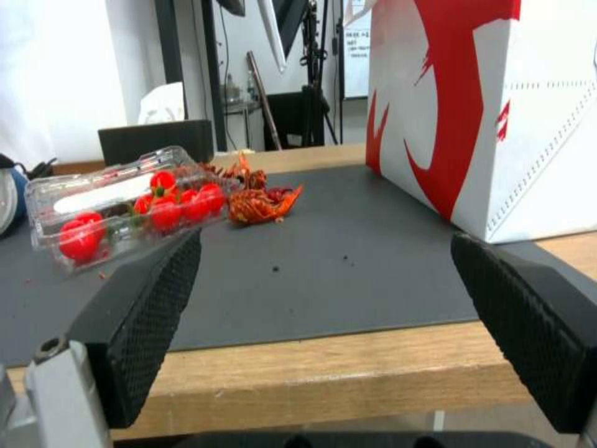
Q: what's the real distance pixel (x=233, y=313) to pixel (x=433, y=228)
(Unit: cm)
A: Roughly 20.4 cm.
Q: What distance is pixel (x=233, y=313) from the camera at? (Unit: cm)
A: Roughly 21.4 cm from the viewpoint.
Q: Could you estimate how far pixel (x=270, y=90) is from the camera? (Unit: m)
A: That's 2.752 m.
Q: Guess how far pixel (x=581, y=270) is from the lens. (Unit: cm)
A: Close to 22.0 cm.
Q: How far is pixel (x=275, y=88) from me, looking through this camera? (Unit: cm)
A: 275.3 cm, roughly.
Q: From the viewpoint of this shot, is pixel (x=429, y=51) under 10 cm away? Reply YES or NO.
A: NO.
